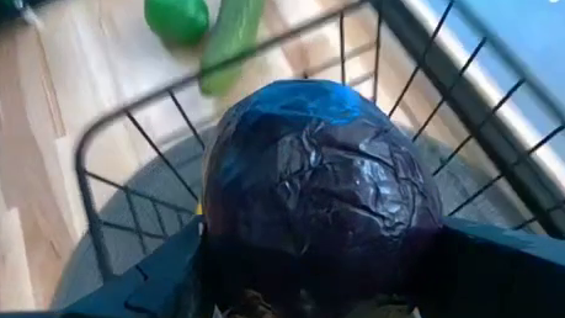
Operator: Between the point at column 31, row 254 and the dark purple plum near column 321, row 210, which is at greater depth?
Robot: The point at column 31, row 254, by depth.
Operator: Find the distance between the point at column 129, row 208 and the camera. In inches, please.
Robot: About 13.0 in.
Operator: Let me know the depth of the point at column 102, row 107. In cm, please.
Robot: The camera is 37.6 cm from the point at column 102, row 107.
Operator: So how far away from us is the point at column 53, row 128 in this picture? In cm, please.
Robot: Its depth is about 37.1 cm.
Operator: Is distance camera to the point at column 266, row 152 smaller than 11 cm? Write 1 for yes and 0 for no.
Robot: 1
